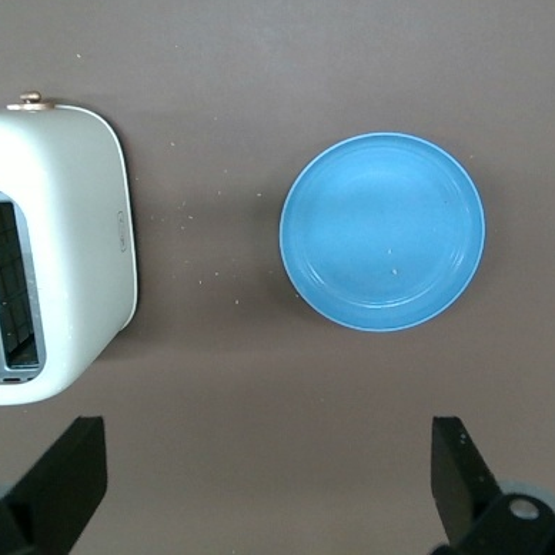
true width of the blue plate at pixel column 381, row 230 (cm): 19.8
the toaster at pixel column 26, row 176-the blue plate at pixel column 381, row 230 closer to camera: toaster
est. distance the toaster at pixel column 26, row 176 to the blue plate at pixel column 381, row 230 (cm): 32.0
